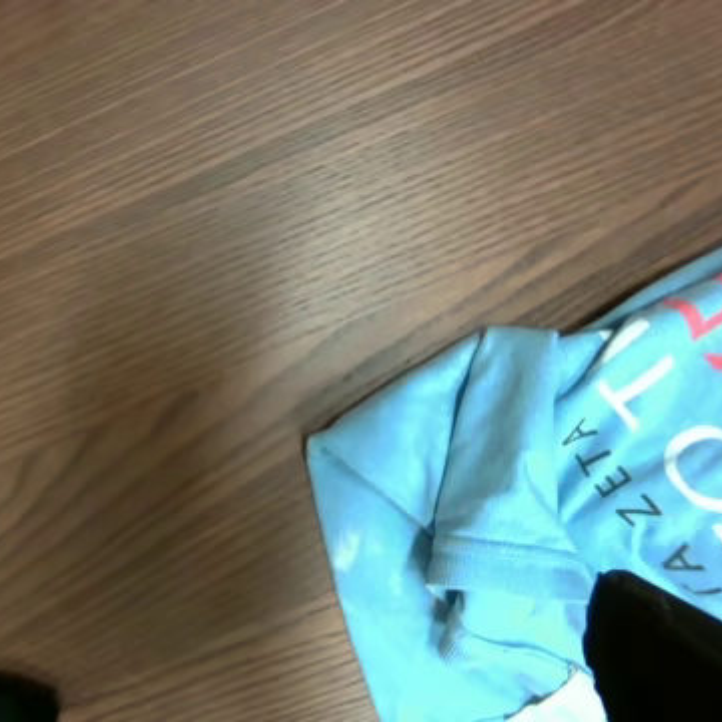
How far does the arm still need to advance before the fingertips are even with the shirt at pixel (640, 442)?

18.1 centimetres

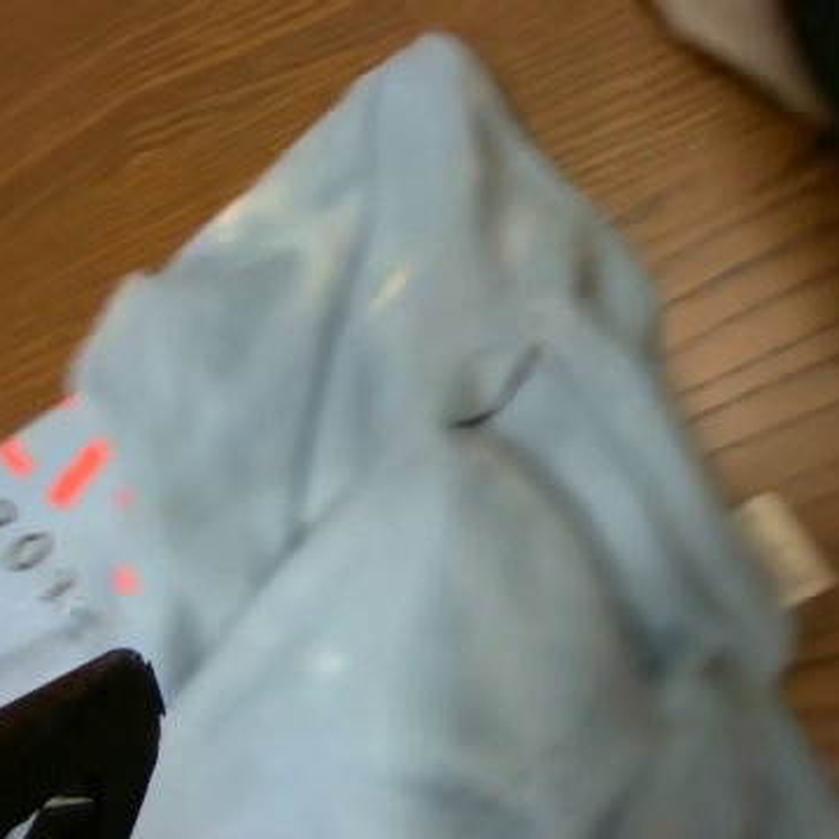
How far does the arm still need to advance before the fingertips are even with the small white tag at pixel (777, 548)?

8.1 centimetres

